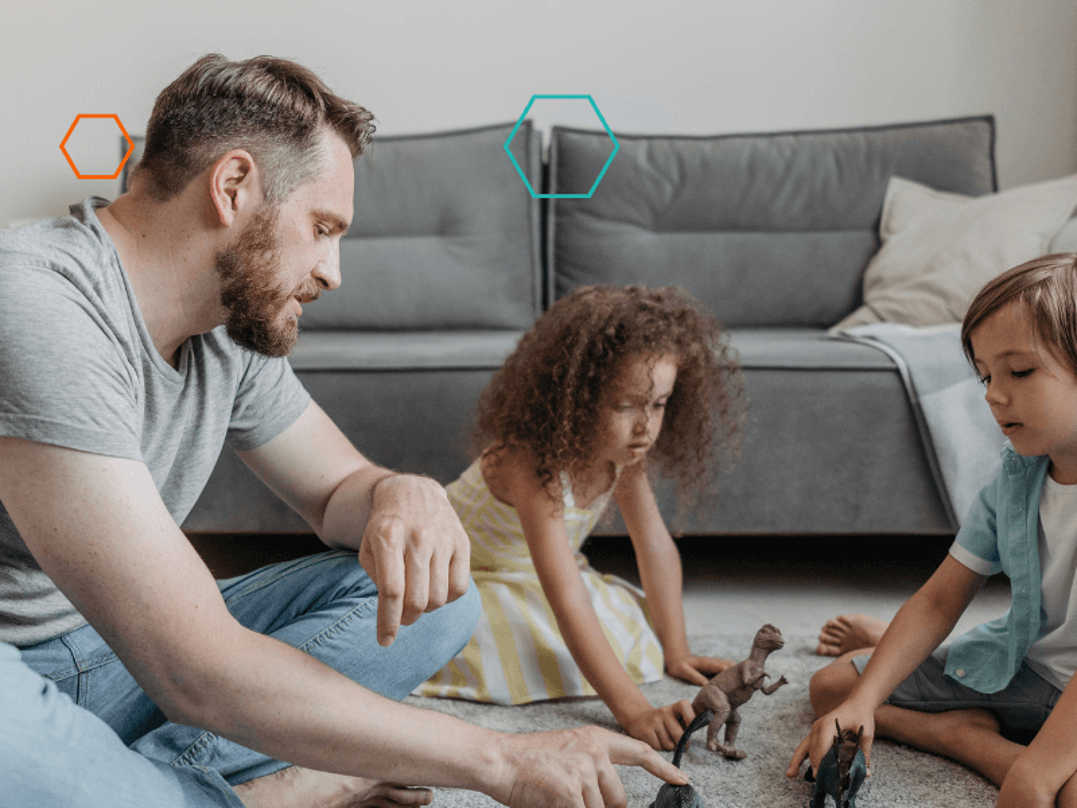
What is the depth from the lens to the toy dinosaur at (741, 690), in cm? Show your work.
Edge pixels: (777, 628), (708, 749)
Physical span parallel to the image plane ≈ 13.7 cm
Apparent span = √((777 - 708)² + (749 - 628)²) = 139 px
Focal length ≈ 1080 px
Depth = focal length · physical span / apparent span = 1080 · 13.7 / 139 = 106.4 cm
